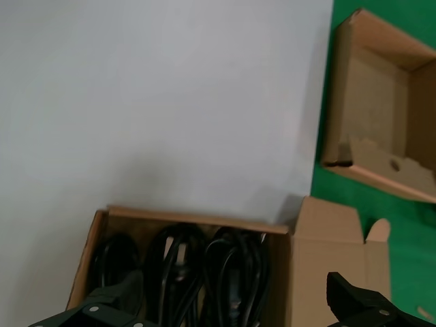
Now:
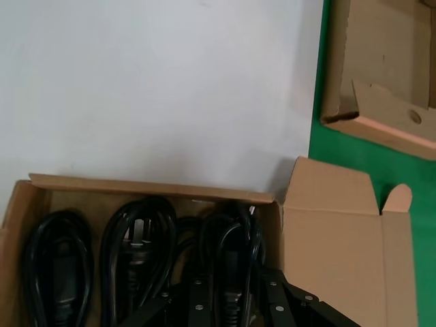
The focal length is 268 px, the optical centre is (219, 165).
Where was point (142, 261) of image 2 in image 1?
[182, 278]
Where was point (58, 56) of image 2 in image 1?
[117, 102]
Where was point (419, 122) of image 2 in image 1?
[398, 169]
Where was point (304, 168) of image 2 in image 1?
[309, 206]
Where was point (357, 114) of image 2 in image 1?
[352, 164]
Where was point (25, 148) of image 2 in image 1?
[88, 178]
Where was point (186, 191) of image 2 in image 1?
[222, 223]
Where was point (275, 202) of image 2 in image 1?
[288, 234]
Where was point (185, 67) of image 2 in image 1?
[216, 115]
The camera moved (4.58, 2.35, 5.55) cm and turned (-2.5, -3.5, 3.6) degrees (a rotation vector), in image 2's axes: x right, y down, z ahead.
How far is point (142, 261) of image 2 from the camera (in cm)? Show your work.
In image 1: (182, 278)
Lens distortion: small
With the camera's turn undone = (182, 278) rotated by (2.5, 3.5, -3.6) degrees = (206, 265)
Parallax in x = 206 - 142 = 64 px
Pixels from centre = 206 - 219 = -13 px
Depth = (focal length * move right - pixels from centre * move ahead) / parallax = (268 * 4.58 - (-13) * 5.55) / 64 = (1227.44 - (-72.15)) / 64 = 1299.59 / 64 = 20.3 cm
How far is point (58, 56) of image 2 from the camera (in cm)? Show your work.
In image 1: (117, 102)
Lens distortion: small
With the camera's turn undone = (117, 102) rotated by (2.5, 3.5, -3.6) degrees = (130, 97)
Parallax in x = 130 - 58 = 72 px
Pixels from centre = 130 - 219 = -89 px
Depth = (focal length * move right - pixels from centre * move ahead) / parallax = (268 * 4.58 - (-89) * 5.55) / 72 = (1227.44 - (-493.95)) / 72 = 1721.39 / 72 = 23.9 cm
